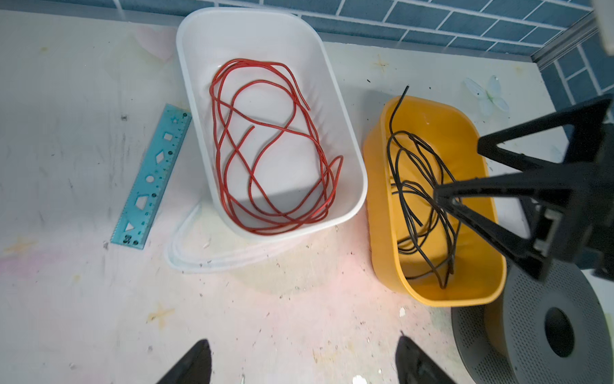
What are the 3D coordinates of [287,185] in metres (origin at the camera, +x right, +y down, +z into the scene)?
(-0.026, -0.006, 0.297)

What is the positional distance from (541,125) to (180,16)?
0.44 metres

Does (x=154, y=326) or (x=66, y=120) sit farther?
(x=66, y=120)

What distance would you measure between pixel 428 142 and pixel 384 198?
0.18 meters

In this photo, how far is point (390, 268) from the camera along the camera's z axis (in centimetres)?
25.1

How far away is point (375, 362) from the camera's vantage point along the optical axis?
264 mm

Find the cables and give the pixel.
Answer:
(273, 224)

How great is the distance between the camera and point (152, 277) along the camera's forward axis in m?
0.22

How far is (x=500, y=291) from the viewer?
268 millimetres

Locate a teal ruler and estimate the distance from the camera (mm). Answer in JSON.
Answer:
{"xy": [152, 176], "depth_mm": 254}

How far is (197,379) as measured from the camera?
7.3 cm

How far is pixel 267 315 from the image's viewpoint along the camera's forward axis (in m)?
0.24

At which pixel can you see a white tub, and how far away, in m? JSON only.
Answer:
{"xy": [253, 39], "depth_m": 0.323}

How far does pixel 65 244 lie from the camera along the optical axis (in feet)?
0.70

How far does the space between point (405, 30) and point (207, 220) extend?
1.574ft

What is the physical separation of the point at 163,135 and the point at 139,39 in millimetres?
125

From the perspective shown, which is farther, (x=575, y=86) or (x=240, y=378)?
(x=575, y=86)

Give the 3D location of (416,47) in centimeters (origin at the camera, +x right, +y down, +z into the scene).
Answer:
(21.6, -26.3, 48.8)

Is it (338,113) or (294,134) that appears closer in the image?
(338,113)
